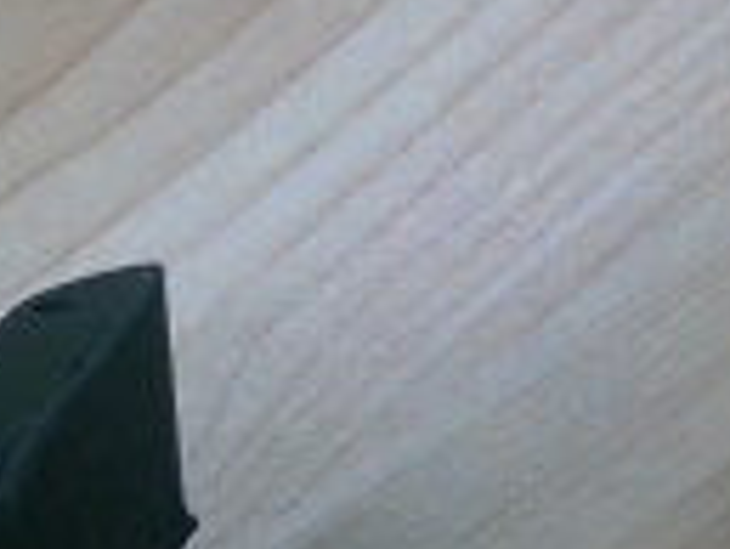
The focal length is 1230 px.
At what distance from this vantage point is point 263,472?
122 mm

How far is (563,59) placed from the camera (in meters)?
0.14

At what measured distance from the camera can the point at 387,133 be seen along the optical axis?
0.461 ft

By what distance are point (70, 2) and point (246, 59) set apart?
0.078ft

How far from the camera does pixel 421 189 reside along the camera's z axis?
0.448 ft

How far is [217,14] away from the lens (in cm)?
15.1

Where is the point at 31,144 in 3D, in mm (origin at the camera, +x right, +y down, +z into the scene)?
(-37, -15, 144)

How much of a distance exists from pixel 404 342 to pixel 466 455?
14mm

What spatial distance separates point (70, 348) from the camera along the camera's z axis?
8.6 cm

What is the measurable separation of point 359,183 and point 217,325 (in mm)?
22

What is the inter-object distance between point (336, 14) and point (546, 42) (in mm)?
25

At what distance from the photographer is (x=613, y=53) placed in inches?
5.65

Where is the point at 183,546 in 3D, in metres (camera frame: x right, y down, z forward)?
(-0.017, 0.026, 0.119)

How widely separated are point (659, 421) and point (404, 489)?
0.086ft

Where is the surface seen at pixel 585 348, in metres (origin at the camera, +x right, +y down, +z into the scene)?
(0.023, 0.008, 0.125)

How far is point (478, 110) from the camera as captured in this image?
0.463 ft

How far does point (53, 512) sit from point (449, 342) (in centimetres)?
5.8

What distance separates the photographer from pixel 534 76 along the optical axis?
143mm
